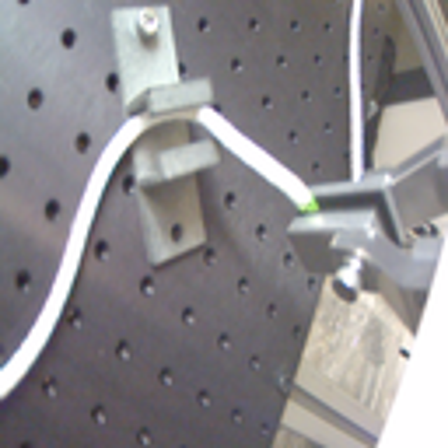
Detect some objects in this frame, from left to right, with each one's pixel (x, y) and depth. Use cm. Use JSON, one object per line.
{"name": "metal screw", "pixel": [148, 19], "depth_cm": 15.6}
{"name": "metal screw", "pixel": [285, 383], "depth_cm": 21.3}

